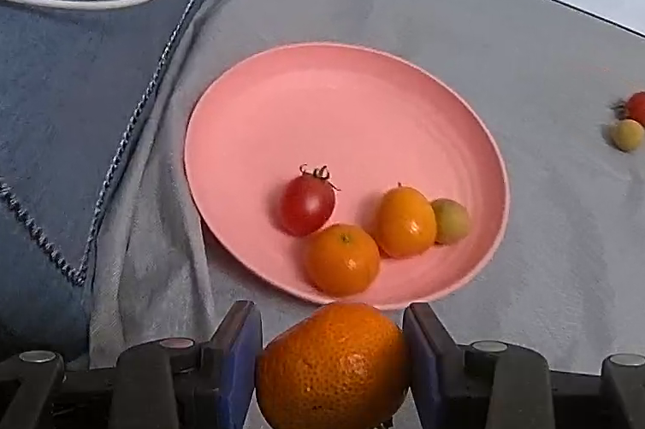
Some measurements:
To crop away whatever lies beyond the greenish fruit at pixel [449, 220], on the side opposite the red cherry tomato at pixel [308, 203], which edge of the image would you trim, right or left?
right
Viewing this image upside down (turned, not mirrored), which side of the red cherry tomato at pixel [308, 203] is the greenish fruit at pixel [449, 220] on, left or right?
left
